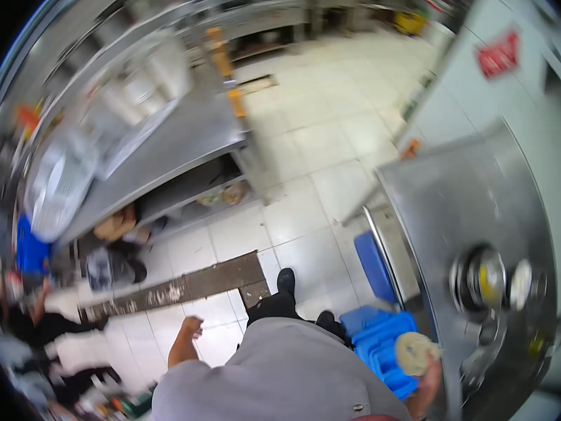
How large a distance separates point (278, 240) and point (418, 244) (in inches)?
38.27

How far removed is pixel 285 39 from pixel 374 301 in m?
2.46

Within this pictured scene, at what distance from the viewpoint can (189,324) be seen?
583 mm

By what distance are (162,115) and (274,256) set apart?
106.7cm

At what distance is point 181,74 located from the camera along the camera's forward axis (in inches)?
27.35

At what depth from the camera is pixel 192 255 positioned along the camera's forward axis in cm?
145.9

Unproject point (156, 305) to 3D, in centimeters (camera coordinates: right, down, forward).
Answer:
(-104.0, 76.4, 143.8)

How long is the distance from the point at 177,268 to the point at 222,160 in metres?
0.98

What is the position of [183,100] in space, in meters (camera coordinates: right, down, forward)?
(-0.395, -0.442, 0.722)

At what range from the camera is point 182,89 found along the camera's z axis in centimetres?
70.8

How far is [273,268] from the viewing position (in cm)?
137.5

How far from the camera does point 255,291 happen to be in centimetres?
135.6

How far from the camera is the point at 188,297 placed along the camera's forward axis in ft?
4.63

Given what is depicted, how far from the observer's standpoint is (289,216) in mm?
1465

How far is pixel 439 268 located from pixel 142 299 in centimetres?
195.8

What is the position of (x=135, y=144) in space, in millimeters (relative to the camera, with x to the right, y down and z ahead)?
(-613, -278, 726)

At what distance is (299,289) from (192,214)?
2.862 feet

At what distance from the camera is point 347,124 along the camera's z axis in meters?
1.59
